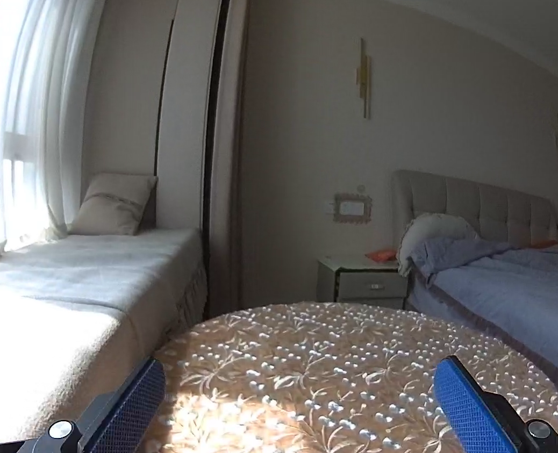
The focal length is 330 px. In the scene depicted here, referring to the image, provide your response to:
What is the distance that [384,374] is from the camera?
50.8 centimetres

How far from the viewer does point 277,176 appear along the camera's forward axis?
6.853ft

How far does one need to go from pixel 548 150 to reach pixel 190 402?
11.594 ft

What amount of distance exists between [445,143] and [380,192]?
2.256ft

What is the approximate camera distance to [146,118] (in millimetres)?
1611

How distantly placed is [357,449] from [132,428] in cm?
35.0

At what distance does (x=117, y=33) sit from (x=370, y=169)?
6.034 ft

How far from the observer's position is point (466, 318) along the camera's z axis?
1322mm

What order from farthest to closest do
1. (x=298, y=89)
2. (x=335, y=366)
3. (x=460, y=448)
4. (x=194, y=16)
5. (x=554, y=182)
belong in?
1. (x=554, y=182)
2. (x=298, y=89)
3. (x=194, y=16)
4. (x=335, y=366)
5. (x=460, y=448)

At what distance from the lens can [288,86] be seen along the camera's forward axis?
2.038 m

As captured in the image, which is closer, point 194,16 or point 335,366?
point 335,366

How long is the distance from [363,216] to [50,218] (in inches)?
73.36

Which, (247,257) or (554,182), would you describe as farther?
(554,182)

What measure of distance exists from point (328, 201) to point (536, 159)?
213.4 cm

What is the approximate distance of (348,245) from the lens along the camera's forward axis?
7.222 feet

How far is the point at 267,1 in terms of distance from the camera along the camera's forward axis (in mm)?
1948

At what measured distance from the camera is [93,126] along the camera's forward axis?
157.2cm

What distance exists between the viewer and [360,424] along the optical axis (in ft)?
1.220

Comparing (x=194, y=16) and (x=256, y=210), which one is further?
(x=256, y=210)

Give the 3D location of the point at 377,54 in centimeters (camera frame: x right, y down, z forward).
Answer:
(67.9, -126.9, 209.8)

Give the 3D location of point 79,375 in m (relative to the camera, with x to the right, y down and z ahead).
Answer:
(-0.217, 0.150, 0.282)

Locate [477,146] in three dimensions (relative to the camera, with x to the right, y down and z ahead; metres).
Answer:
(1.571, -0.693, 2.272)

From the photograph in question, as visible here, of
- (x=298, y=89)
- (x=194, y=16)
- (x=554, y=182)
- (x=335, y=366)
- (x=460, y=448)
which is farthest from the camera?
(x=554, y=182)
